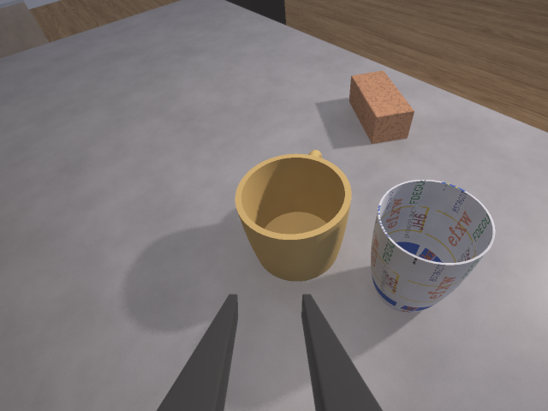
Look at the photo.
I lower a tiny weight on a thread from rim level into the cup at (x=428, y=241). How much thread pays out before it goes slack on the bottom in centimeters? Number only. 8.4
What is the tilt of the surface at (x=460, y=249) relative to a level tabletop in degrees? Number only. 86
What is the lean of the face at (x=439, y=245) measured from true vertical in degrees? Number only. 7
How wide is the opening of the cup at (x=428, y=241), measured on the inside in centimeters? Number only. 6.1
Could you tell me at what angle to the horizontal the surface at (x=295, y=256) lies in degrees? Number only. 87
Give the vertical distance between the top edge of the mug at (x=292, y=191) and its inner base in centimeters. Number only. 6.6
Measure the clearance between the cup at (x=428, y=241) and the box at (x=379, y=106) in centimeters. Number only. 14.9
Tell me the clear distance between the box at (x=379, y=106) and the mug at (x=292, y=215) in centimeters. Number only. 9.3
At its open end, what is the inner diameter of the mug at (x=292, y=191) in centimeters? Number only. 7.8
